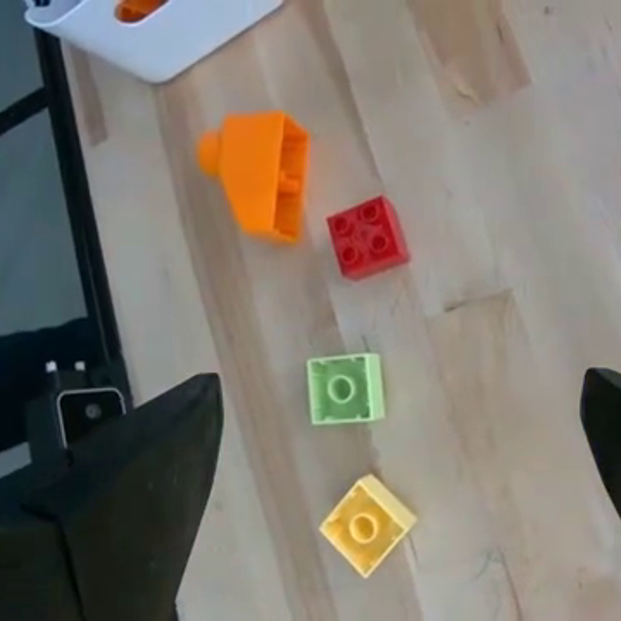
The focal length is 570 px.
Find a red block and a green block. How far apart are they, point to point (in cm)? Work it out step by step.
Red block: pixel (366, 237), depth ≈ 27.7 cm
Green block: pixel (344, 387), depth ≈ 27.3 cm
Gap in the image plane ≈ 7.4 cm
Depth gap = 27.7 − 27.3 = 0.4 cm
Total distance = √(gap in the image plane² + depth gap²) = √(7.4² + 0.4²) = 7.4 cm
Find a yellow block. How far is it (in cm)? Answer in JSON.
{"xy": [366, 525], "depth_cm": 26.1}
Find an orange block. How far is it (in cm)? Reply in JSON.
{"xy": [259, 169], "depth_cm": 28.7}
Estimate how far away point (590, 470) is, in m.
0.249
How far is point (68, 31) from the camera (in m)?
0.292
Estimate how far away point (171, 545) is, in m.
0.083
